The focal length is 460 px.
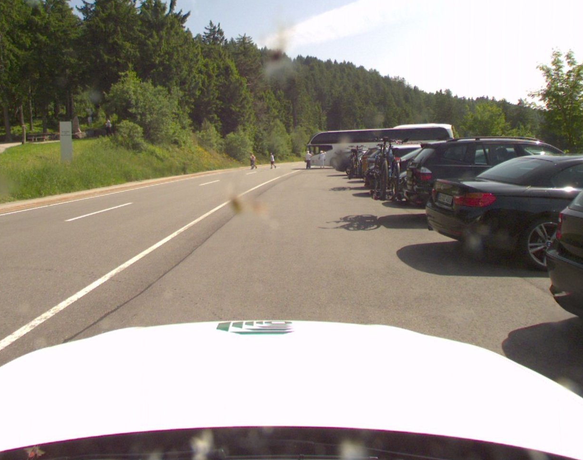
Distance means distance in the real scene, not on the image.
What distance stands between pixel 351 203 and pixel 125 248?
6.72 meters

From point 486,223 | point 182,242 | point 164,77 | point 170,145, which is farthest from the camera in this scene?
point 164,77

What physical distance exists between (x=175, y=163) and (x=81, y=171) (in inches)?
606

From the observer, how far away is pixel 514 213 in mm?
5906

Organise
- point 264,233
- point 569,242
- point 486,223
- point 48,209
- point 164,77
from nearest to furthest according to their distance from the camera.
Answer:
point 569,242 → point 486,223 → point 264,233 → point 48,209 → point 164,77

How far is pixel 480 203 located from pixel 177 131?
4226 centimetres

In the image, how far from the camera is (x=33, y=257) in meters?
7.07

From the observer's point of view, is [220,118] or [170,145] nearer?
[170,145]

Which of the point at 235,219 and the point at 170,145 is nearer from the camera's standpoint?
the point at 235,219

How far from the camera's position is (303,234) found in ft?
26.8

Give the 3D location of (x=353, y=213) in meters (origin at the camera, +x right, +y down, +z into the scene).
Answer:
(1.33, -0.41, 10.69)

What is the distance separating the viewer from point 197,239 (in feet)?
26.4

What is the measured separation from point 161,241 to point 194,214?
3480 mm

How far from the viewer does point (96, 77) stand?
49.6 metres

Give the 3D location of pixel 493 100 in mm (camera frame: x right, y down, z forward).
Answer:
(12624, -8181, 29771)

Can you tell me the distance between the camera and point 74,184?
2260cm

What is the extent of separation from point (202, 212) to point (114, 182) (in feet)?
59.1

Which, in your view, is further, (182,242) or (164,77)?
(164,77)

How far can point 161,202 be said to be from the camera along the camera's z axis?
47.5 feet

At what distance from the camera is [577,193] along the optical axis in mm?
3937

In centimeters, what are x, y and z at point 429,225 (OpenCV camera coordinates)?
(195, -10, 708)

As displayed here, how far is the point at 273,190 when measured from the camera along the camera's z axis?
698 inches

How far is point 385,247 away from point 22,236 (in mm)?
6993
